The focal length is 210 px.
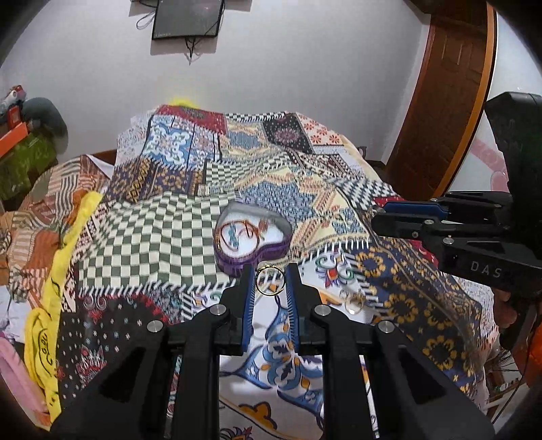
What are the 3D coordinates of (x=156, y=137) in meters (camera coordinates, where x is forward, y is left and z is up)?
(0.420, 0.278, 0.195)

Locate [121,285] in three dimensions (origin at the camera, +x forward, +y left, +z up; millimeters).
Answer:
(198, 185, -83)

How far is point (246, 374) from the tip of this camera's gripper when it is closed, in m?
0.108

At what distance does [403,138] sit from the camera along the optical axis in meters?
1.730

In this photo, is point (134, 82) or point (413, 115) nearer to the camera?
point (134, 82)

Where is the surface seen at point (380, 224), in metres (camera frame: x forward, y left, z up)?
(0.142, -0.082, -0.005)

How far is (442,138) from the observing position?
1286 mm

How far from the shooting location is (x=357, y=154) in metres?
0.687

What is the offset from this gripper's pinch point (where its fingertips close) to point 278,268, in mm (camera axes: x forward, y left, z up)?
(122, -9, -28)

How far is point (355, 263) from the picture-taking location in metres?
0.231

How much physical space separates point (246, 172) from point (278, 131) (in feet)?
1.145

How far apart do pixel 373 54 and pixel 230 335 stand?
1996 millimetres

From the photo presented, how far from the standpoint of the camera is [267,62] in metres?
1.088

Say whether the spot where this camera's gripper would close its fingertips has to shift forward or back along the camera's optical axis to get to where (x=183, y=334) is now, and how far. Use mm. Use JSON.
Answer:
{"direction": "back", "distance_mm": 66}

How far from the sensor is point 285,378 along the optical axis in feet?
0.436

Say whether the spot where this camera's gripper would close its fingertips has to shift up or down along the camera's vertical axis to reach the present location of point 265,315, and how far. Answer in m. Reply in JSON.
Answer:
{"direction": "down", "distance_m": 0.066}

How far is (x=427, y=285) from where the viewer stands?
19.4 centimetres

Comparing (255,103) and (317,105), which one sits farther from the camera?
(317,105)

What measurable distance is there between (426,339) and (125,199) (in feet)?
1.586

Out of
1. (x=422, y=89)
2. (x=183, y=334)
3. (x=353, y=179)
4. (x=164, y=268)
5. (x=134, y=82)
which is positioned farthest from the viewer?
(x=422, y=89)

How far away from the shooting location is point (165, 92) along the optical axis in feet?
3.295

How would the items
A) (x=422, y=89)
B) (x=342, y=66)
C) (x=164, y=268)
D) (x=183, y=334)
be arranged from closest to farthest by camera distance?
(x=183, y=334)
(x=164, y=268)
(x=342, y=66)
(x=422, y=89)

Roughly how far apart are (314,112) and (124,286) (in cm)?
164.6

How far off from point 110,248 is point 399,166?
2323 mm

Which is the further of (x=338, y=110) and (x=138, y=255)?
(x=338, y=110)

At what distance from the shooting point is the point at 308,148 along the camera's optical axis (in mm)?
658

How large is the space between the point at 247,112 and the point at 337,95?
746mm
